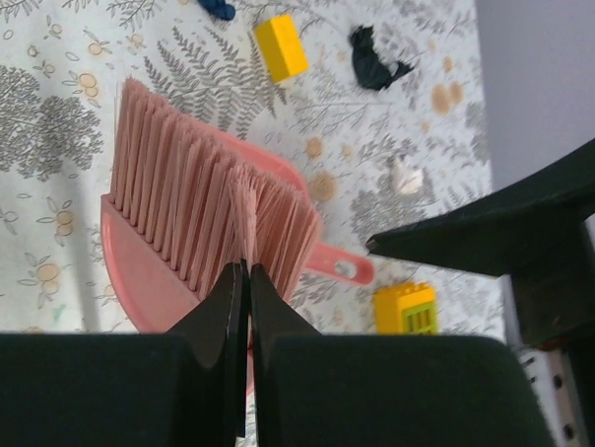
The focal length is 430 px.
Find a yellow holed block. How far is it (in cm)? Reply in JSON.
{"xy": [276, 33], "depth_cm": 35.7}
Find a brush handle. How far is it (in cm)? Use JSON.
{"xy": [328, 255], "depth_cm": 36.4}
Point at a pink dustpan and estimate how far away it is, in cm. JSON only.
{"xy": [157, 298], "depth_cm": 16.4}
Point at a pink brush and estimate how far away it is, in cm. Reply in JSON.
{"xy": [206, 192], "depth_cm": 14.8}
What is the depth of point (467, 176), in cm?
56.5
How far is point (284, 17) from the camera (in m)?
0.363
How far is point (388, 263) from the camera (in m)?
0.462
